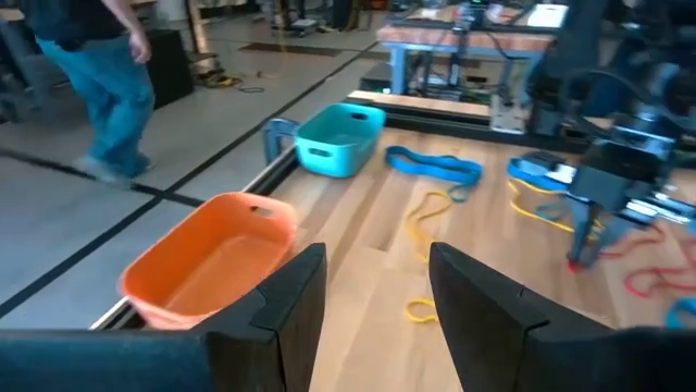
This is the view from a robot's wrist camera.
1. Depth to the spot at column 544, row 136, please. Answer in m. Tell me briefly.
The depth of the spot at column 544, row 136 is 0.588m.
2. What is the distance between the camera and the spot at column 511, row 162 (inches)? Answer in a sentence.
The camera sees the spot at column 511, row 162 at a depth of 21.0in.
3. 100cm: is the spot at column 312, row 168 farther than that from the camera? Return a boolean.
False
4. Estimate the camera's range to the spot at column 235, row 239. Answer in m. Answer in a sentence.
In camera coordinates, the spot at column 235, row 239 has a depth of 0.403m.
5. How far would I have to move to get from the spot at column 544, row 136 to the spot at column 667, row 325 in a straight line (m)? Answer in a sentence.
As the crow flies, the spot at column 544, row 136 to the spot at column 667, row 325 is 0.353m.
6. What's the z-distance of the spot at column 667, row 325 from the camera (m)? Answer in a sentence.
Measured from the camera, the spot at column 667, row 325 is 0.312m away.
